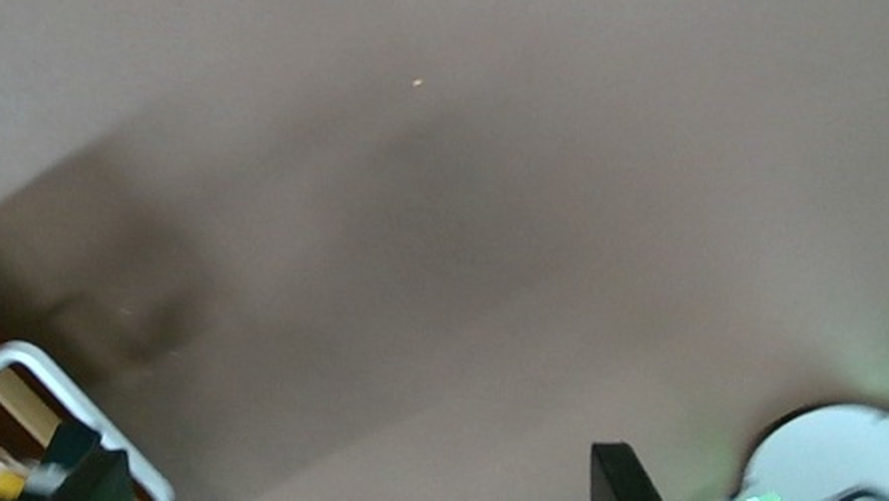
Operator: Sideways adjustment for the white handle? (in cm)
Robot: 24.8 centimeters to the left
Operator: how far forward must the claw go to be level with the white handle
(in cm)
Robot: 33.6 centimeters
